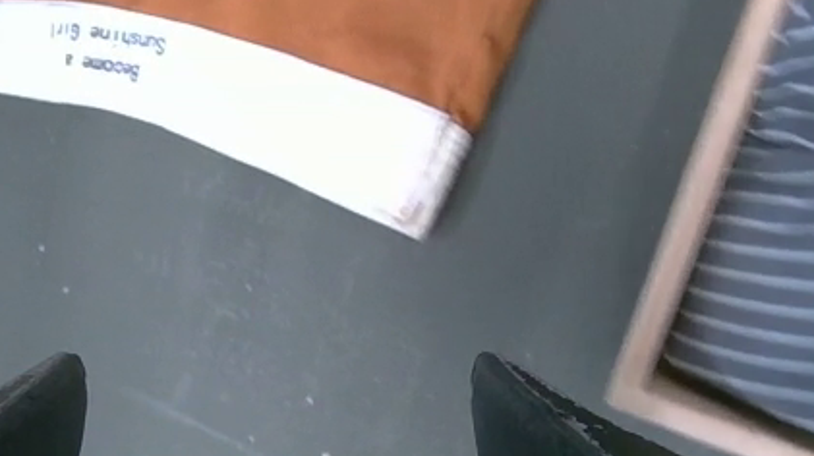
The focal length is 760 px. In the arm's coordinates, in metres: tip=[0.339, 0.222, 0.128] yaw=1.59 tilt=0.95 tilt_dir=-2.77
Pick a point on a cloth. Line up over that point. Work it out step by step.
Cloth: pixel (797, 313)
Where the gripper would land: (429, 327)
Error right in the picture ≈ 0.095 m
Error up in the picture ≈ 0.011 m
Picture right, in the arm's axes = (cos(yaw), sin(yaw)) = (cos(1.59), sin(1.59)) = (-0.019, 1.000)
Picture up, in the arm's axes = (-sin(yaw), cos(yaw)) = (-1.000, -0.019)
Move = error right * picture right + error up * picture up = 0.095 * (-0.019, 1.000) + 0.011 * (-1.000, -0.019) = (-0.013, 0.095) m
Goal = tip + move = (0.339, 0.222) + (-0.013, 0.095) = (0.326, 0.317) m
Length of the move = sqrt((-0.013)^2 + 0.095^2) = 0.096 m
Lined up already (within 0.02 m)? 0.096 >= 0.02, so no
